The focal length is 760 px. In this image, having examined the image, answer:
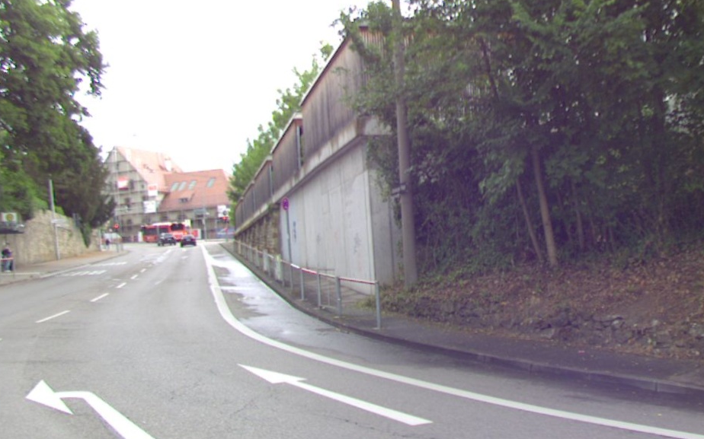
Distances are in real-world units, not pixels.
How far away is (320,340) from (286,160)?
21300mm

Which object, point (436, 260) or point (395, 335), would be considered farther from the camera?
point (436, 260)

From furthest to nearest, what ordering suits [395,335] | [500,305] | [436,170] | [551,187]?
1. [436,170]
2. [395,335]
3. [500,305]
4. [551,187]

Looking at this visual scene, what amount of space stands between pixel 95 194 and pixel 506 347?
77.0 m

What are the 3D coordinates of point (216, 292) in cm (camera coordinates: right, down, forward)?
(-523, 281, 3071)

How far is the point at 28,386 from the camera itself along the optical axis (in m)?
10.7

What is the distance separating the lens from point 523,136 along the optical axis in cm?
1231

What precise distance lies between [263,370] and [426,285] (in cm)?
626

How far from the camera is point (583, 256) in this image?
13925mm

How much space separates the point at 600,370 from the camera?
9.86 metres

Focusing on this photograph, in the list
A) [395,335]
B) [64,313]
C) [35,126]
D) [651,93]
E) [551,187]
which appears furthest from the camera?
[35,126]

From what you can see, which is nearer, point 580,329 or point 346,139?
point 580,329

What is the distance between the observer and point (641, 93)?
34.1ft

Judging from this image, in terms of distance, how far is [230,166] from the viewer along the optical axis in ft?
227

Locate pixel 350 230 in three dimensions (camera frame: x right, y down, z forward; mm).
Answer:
(2, 344, 22791)

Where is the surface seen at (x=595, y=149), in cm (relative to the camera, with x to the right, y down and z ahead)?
(404, -114, 1228)

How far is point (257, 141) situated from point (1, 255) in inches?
778

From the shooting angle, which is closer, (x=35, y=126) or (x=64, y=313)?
(x=64, y=313)

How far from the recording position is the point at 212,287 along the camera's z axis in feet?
109

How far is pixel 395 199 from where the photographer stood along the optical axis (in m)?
17.5

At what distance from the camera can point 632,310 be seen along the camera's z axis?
1108 centimetres

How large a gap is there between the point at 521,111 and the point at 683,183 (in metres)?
3.03

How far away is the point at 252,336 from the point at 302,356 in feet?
11.1
